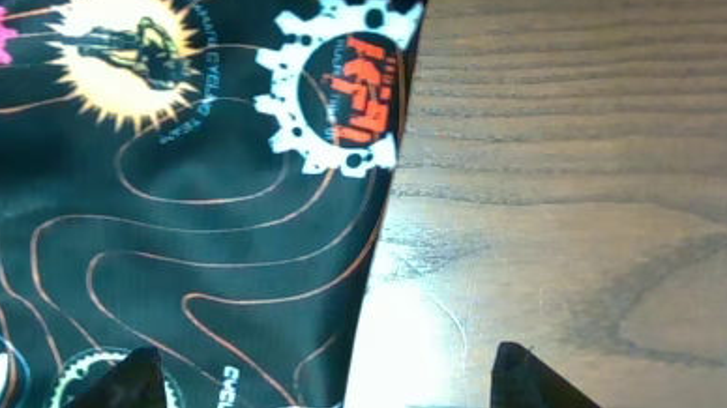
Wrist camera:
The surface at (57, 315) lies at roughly 182 millimeters from the camera.
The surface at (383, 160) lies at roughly 165 millimeters from the camera.
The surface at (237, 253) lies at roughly 175 millimeters from the camera.
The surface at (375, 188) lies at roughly 169 millimeters from the camera.
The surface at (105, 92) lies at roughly 161 millimeters from the camera.
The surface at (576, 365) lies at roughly 212 millimeters from the camera.
